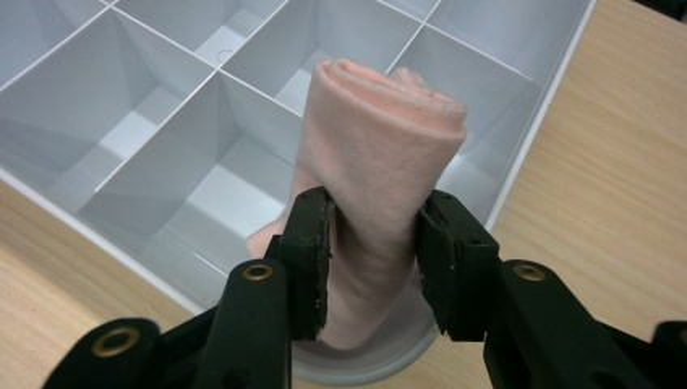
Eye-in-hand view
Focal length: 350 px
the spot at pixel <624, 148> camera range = 22 centimeters
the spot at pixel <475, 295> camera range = 7 centimeters
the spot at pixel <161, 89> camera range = 21 centimeters
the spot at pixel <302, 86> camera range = 22 centimeters
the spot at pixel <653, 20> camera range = 27 centimeters
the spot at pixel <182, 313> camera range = 17 centimeters
